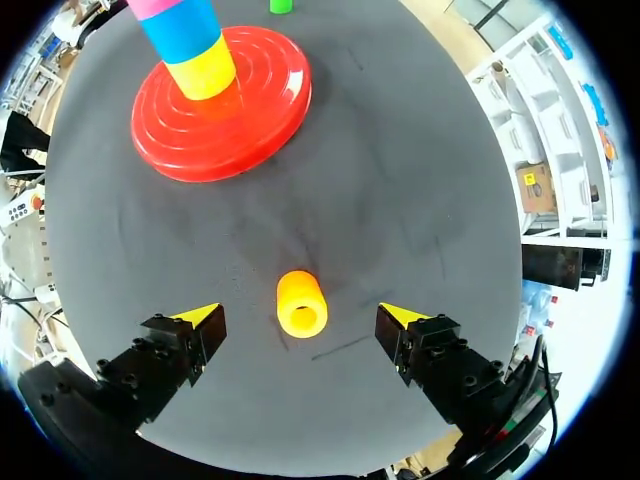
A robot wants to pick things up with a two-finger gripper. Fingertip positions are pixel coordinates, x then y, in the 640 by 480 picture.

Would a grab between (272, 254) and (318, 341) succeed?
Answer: Yes

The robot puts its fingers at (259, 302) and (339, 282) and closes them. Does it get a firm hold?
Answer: Yes

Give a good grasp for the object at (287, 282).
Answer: [[264, 301], [336, 292]]

